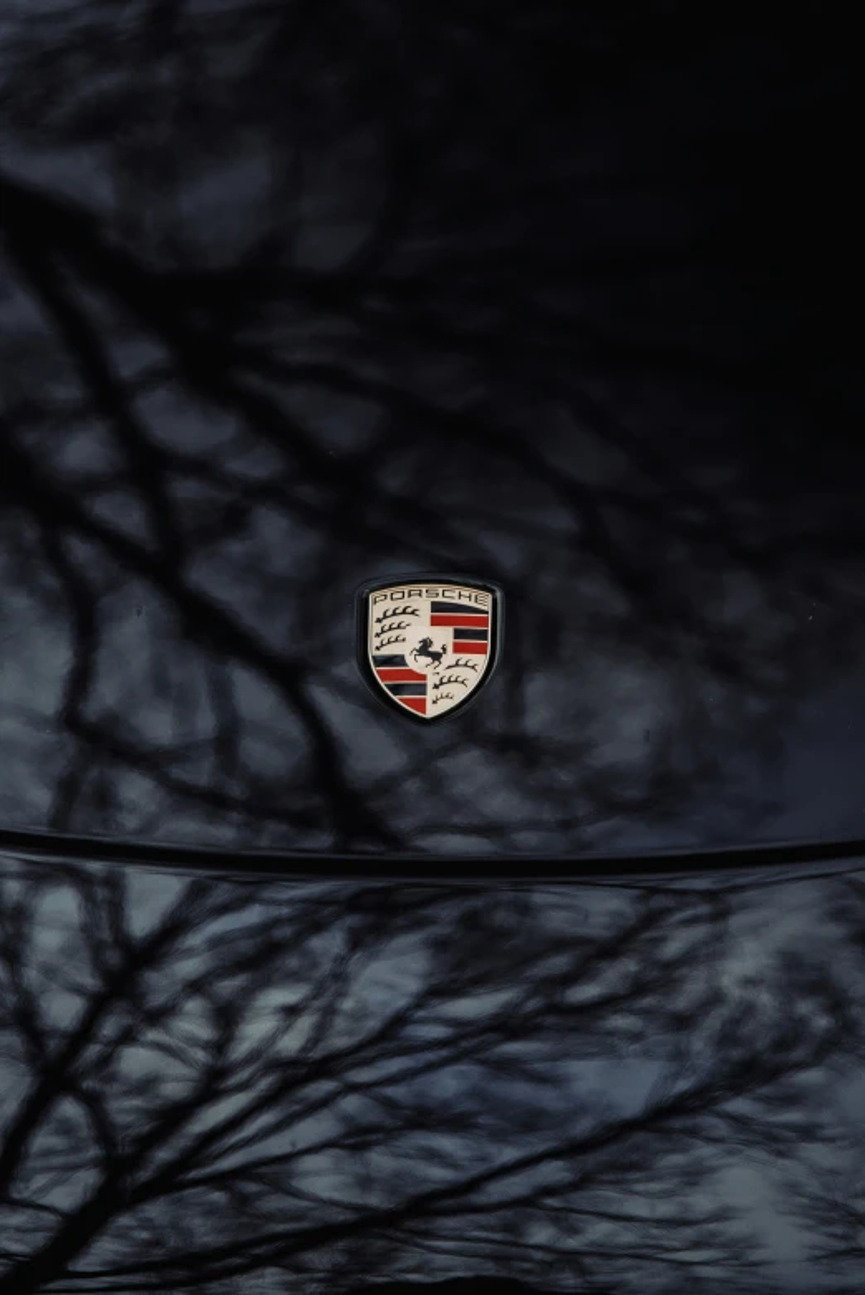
Operator: From the camera, how far is the shield-shaped badge at (430, 641)?
Robot: 90.6 cm
Operator: Estimate the distance that separates the shield-shaped badge at (430, 641) and point (381, 580).
Robot: 3.1 cm
Operator: Give me the depth of point (381, 580).
Robot: 91.3 cm
Operator: Is point (710, 290) out past 50 cm from the camera? Write 1 for yes and 0 for no.
Robot: 1
Operator: Quick one: depth of point (25, 2)?
Robot: 96.5 cm
